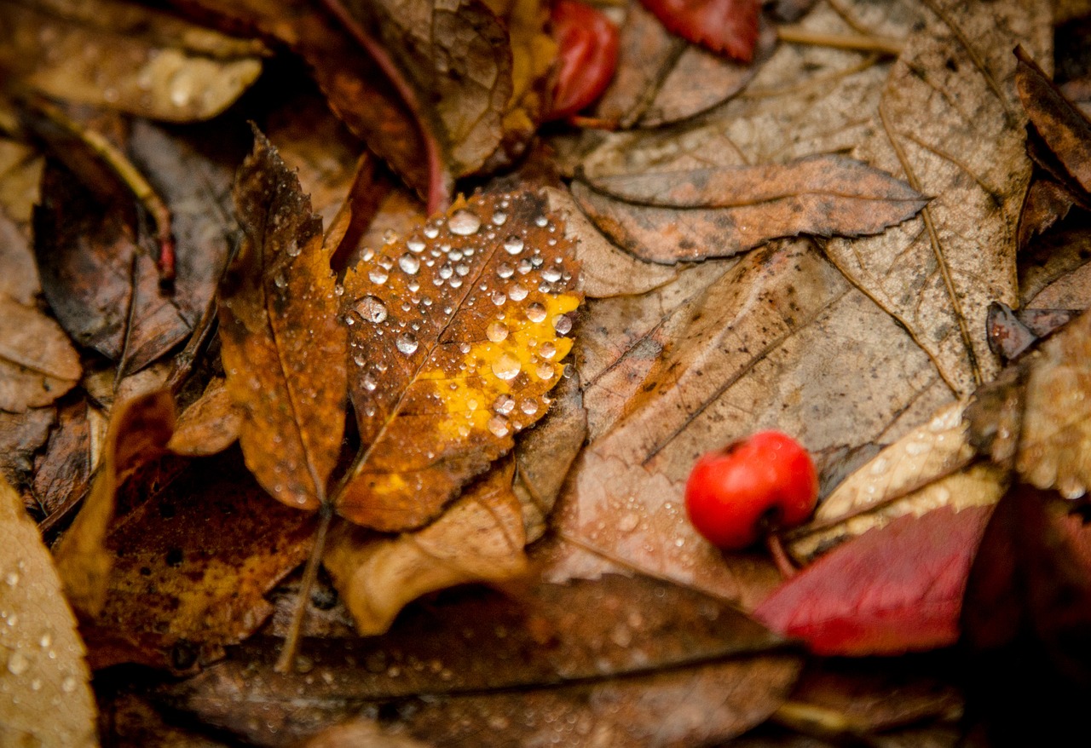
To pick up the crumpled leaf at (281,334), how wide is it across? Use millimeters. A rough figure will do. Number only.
9
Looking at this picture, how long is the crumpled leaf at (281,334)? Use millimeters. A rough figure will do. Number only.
29
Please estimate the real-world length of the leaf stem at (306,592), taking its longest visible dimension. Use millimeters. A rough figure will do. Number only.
12
